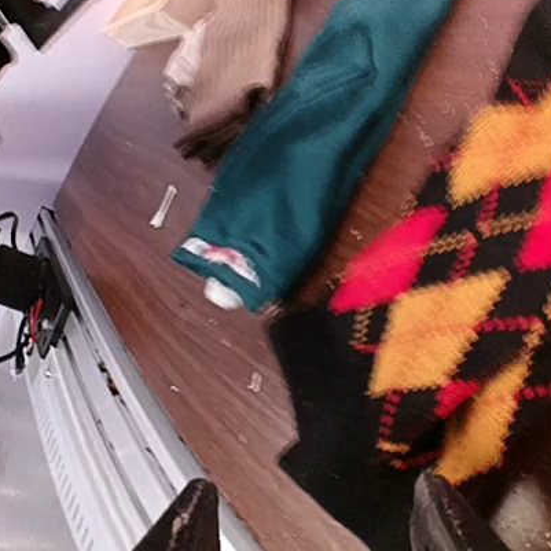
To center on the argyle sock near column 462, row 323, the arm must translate right.
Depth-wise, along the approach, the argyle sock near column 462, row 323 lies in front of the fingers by 0.047 m.
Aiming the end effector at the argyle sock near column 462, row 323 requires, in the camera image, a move up.
